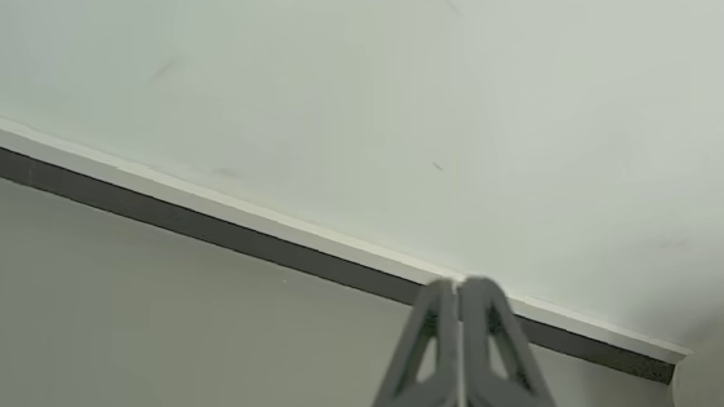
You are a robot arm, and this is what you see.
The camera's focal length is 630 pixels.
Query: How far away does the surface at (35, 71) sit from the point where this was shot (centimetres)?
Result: It's about 64.6 centimetres away.
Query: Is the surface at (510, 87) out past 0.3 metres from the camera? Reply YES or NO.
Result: YES.
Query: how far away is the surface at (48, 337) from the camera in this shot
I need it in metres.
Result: It's about 0.597 metres away.
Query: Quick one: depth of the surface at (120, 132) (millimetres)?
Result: The surface at (120, 132) sits about 679 millimetres away.
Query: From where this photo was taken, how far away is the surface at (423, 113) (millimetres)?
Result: It's about 639 millimetres away.
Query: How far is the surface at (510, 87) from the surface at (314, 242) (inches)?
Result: 11.1 inches
